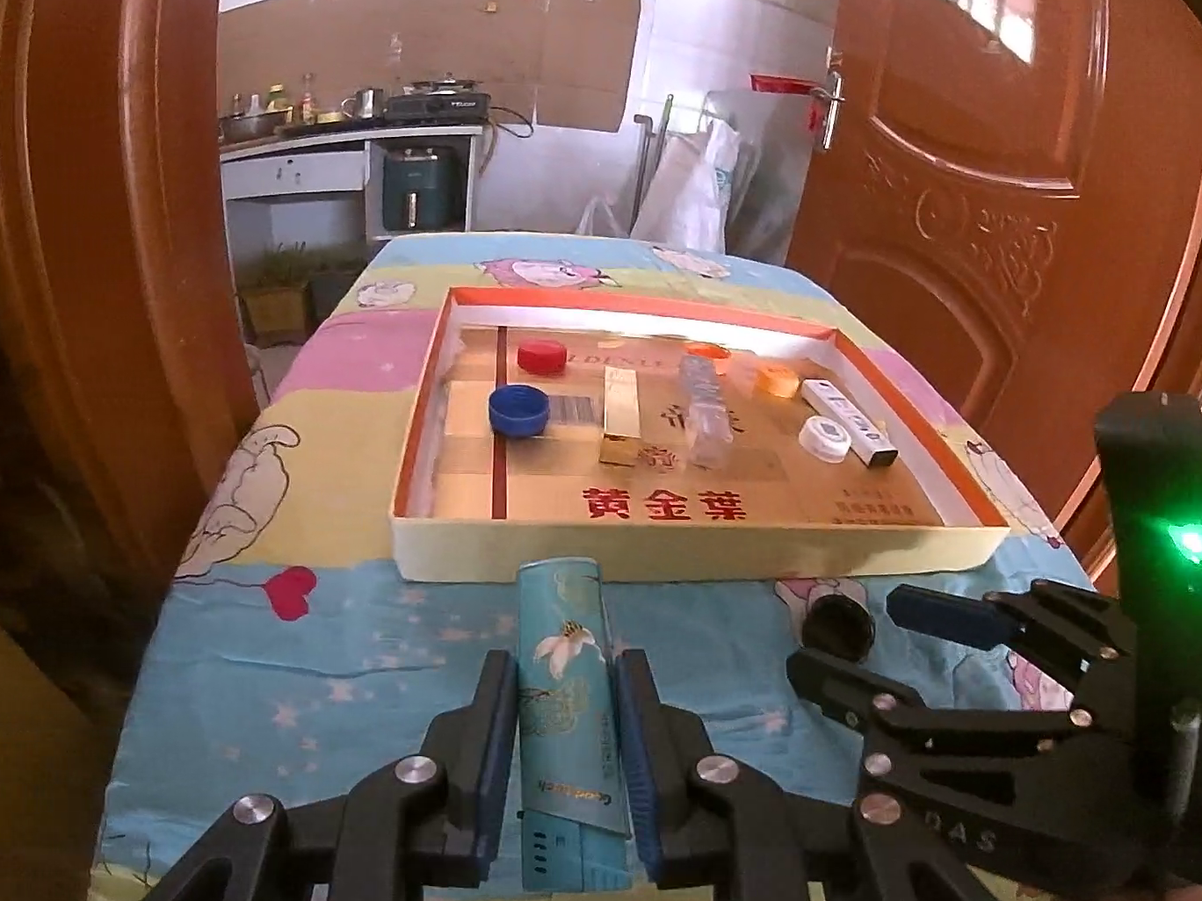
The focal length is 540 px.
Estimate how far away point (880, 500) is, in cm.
26.4
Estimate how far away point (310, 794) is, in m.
0.13
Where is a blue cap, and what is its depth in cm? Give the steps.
Position in the image: (517, 410)
Endpoints: (488, 411), (549, 411)
Apparent size = 549 - 488 = 61 px
True size ≈ 3.0 cm
Distance = focal length · true size / apparent size = 540 · 3.0 / 61 = 26.6 cm
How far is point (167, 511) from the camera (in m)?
0.19
